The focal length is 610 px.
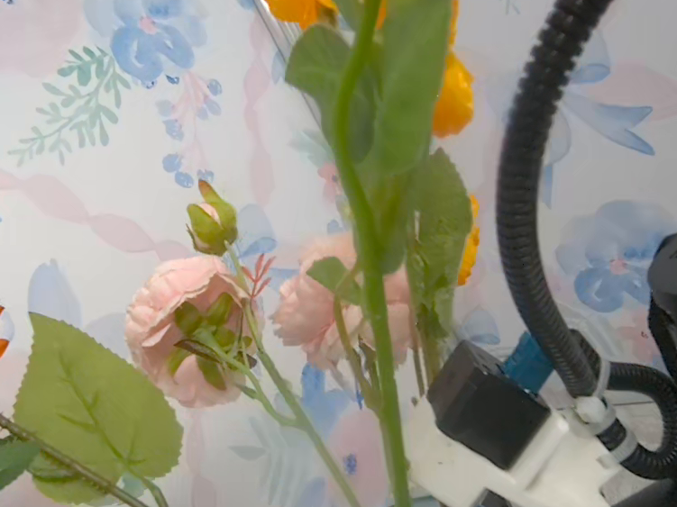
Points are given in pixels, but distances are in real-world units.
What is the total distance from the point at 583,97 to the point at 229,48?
1.440 ft

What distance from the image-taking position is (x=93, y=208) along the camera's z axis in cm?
64.1

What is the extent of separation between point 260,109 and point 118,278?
30.1cm

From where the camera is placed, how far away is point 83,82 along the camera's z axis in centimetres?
66.8

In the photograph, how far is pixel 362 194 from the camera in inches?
7.20

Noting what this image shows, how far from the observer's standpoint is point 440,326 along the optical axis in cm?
24.9

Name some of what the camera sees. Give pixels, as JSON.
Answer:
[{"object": "matte serrated leaf", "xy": [96, 402]}, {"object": "ribbed black hose", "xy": [526, 139]}]

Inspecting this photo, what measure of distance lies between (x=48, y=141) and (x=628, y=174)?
0.627 m

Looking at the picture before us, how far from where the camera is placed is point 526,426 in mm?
198

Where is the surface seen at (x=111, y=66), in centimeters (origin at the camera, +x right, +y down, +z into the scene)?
(-25.7, -19.3, 69.5)

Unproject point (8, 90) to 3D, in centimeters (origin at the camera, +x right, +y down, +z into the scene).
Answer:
(-33.1, -15.0, 61.5)

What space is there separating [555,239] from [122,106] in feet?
1.788

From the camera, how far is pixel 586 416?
196mm

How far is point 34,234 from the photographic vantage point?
0.598 meters

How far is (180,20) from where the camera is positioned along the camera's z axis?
770 millimetres
